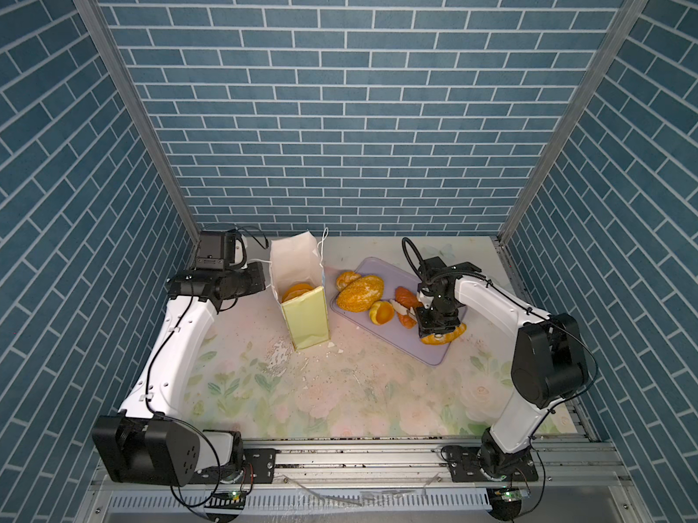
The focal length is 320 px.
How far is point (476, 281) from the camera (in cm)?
63.2
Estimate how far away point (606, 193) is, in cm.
79.9
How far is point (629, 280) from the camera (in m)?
0.731
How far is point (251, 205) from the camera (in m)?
1.173
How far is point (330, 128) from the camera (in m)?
0.946
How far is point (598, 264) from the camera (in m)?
0.821
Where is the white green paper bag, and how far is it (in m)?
(296, 259), 0.932 m
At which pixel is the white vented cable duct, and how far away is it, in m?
(261, 502), 0.712 m
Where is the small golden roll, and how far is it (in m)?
(343, 280), 1.043 m
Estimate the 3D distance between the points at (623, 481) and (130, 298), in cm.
129.4
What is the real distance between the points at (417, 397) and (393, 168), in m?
0.703
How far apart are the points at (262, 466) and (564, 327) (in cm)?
68.8
